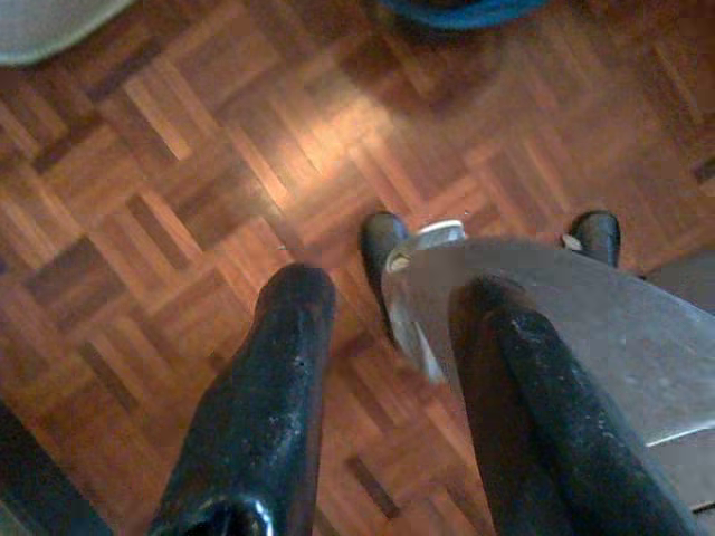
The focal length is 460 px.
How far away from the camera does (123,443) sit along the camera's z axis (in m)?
0.690

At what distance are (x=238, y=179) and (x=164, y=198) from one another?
108 millimetres

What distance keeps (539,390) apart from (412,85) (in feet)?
1.981

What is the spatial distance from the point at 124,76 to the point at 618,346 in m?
0.687

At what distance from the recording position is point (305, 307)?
7.8 centimetres

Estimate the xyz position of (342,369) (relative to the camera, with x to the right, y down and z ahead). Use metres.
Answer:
(-0.023, 0.145, 0.657)

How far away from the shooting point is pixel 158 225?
644mm

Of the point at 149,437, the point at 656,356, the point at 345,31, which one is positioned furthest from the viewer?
the point at 149,437

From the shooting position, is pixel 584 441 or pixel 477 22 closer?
pixel 584 441

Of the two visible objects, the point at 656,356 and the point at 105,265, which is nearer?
the point at 656,356

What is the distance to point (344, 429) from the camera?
0.670m

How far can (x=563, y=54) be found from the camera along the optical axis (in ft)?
1.957

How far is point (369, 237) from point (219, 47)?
0.323 meters

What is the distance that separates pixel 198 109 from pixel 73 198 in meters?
0.221

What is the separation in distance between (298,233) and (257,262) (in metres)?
0.072

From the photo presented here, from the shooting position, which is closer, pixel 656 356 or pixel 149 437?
pixel 656 356

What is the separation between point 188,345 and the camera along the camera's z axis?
666mm

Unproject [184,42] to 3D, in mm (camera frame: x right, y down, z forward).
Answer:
(-231, -301, 606)

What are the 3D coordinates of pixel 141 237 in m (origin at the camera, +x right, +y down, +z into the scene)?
(-0.308, -0.044, 0.647)

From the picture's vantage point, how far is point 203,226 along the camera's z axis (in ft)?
2.105

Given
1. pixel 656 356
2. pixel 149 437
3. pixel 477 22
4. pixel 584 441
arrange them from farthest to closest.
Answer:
pixel 149 437 > pixel 477 22 > pixel 656 356 > pixel 584 441

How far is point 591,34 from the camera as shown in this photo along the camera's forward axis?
0.594 metres

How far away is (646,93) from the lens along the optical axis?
0.601 meters
